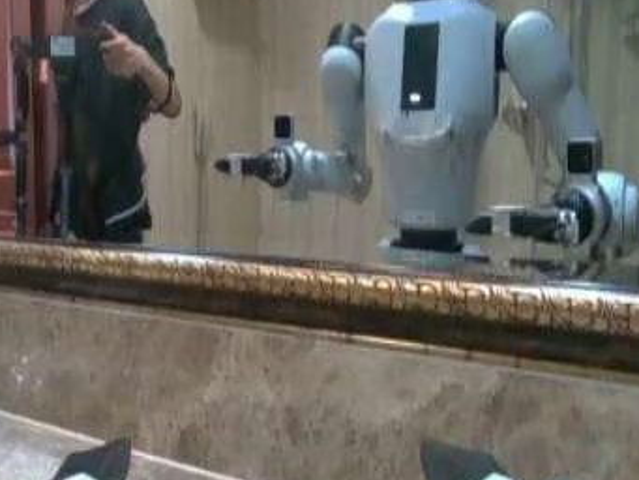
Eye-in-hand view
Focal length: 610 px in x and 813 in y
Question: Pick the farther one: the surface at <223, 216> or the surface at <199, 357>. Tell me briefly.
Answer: The surface at <223, 216> is the more distant one.

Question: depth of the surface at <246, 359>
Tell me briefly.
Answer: I'd say 62.2 centimeters.

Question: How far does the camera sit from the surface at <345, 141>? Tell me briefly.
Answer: About 157.2 centimeters from the camera.

